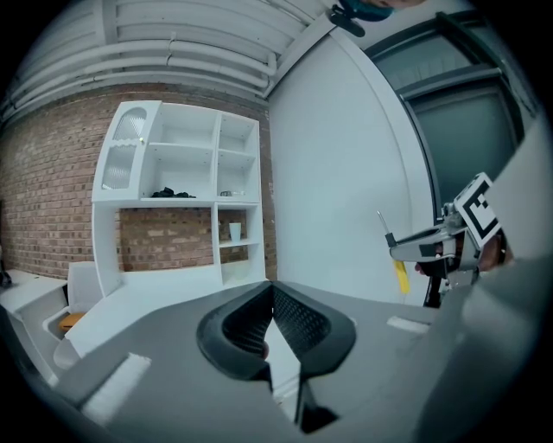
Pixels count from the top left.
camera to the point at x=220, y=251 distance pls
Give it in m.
around 1.007 meters
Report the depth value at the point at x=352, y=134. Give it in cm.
around 64.0 centimeters
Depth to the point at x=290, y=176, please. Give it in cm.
around 110.8 centimeters
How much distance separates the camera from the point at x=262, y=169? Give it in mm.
around 1271 millimeters
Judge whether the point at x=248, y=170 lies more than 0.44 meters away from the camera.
yes
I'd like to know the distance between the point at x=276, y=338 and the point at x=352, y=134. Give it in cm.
around 116.0 centimeters
